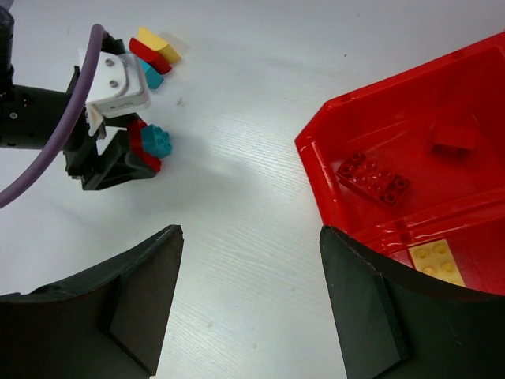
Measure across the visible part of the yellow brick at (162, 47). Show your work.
Physical size ≈ 6.7 cm
Opposite edges: (139, 31), (178, 59)
Size in the image = √((178 - 139)² + (59 - 31)²) = 48 px
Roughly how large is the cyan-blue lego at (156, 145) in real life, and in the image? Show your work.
Physical size ≈ 4.2 cm
Opposite edges: (152, 124), (159, 158)
Size in the image = √((159 - 152)² + (158 - 124)²) = 35 px
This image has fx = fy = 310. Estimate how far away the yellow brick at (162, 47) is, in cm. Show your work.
Depth = focal length · physical size / size in the image = 310 · 6.7 / 48 = 43.3 cm
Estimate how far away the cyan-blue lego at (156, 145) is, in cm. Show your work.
Depth = focal length · physical size / size in the image = 310 · 4.2 / 35 = 37.2 cm
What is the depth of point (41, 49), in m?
0.539
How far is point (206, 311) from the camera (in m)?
0.335
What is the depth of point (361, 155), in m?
0.299
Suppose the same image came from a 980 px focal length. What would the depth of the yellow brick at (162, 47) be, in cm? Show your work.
Depth = focal length · physical size / size in the image = 980 · 6.7 / 48 = 136.8 cm
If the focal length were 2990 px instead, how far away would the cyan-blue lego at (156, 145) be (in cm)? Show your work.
Depth = focal length · physical size / size in the image = 2990 · 4.2 / 35 = 358.8 cm
